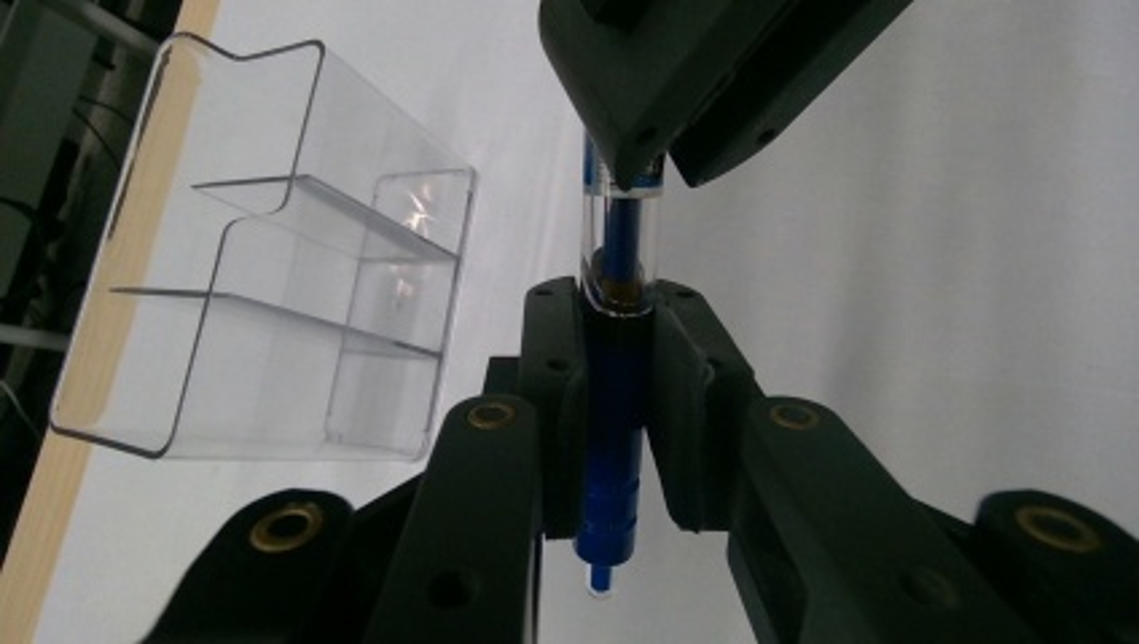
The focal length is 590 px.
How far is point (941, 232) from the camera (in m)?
0.174
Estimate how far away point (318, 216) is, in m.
0.178
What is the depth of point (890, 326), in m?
0.174
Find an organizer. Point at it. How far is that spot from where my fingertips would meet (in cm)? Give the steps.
Where the fingertips would meet: pixel (619, 360), depth ≈ 11.4 cm
Organizer: pixel (269, 291), depth ≈ 16.4 cm
Ahead = object depth − fingertip depth = 16.4 − 11.4 = 5.0 cm
Right of the fingertips ≈ -9.5 cm
Down from the fingertips ≈ -1.6 cm
Total distance = √(ahead² + right² + down²) = √(5.0² + (-9.5)² + (-1.6)²) = 10.9 cm
